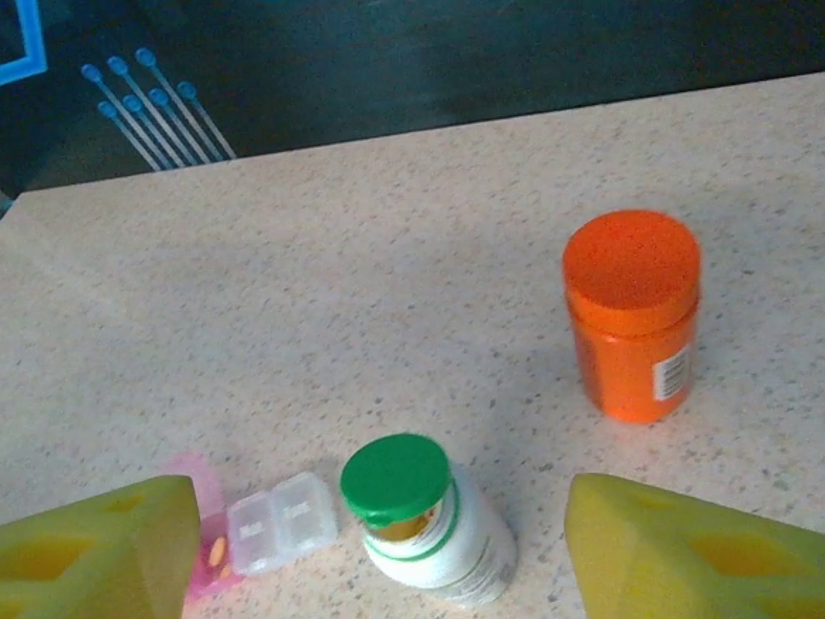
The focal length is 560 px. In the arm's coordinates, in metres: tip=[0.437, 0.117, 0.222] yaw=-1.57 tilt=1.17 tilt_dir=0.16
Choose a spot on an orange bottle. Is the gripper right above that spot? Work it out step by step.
Orange bottle: pixel (631, 263)
Where the gripper would land: below the picture
Gap right in the picture ≈ 0.069 m
Gap up in the picture ≈ 0.114 m
Picture right, in the arm's axes = (cos(yaw), sin(yaw)) = (cos(-1.57), sin(-1.57)) = (0.001, -1.000)
Picture up, in the arm's axes = (-sin(yaw), cos(yaw)) = (1.000, 0.001)
Move = gap right × picture right + gap up × picture up = 0.069 × (0.001, -1.000) + 0.114 × (1.000, 0.001) = (0.114, -0.069) m
Target = tip + move = (0.437, 0.117) + (0.114, -0.069) = (0.551, 0.048) m
Length of the move = √(0.114² + (-0.069)²) = 0.133 m
Lined up (within 0.02 m)? 0.133 ≥ 0.02, so no
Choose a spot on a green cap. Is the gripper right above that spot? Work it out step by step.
Green cap: pixel (394, 479)
Where the gripper would land: below the picture
Gap right in the picture ≈ -0.030 m
Gap up in the picture ≈ 0.042 m
Picture right, in the arm's axes = (cos(yaw), sin(yaw)) = (cos(-1.57), sin(-1.57)) = (0.001, -1.000)
Picture up, in the arm's axes = (-sin(yaw), cos(yaw)) = (1.000, 0.001)
Move = gap right × picture right + gap up × picture up = -0.030 × (0.001, -1.000) + 0.042 × (1.000, 0.001) = (0.042, 0.030) m
Target = tip + move = (0.437, 0.117) + (0.042, 0.030) = (0.479, 0.147) m
Length of the move = √(0.042² + 0.030²) = 0.052 m
Lined up (within 0.02 m)? 0.052 ≥ 0.02, so no
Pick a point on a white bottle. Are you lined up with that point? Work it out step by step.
White bottle: pixel (435, 535)
Where the gripper would land: below the picture
Gap right in the picture ≈ -0.021 m
Gap up in the picture ≈ 0.027 m
Picture right, in the arm's axes = (cos(yaw), sin(yaw)) = (cos(-1.57), sin(-1.57)) = (0.001, -1.000)
Picture up, in the arm's axes = (-sin(yaw), cos(yaw)) = (1.000, 0.001)
Move = gap right × picture right + gap up × picture up = -0.021 × (0.001, -1.000) + 0.027 × (1.000, 0.001) = (0.027, 0.021) m
Target = tip + move = (0.437, 0.117) + (0.027, 0.021) = (0.464, 0.138) m
Length of the move = √(0.027² + 0.021²) = 0.034 m
Lined up (within 0.02 m)? 0.034 ≥ 0.02, so no
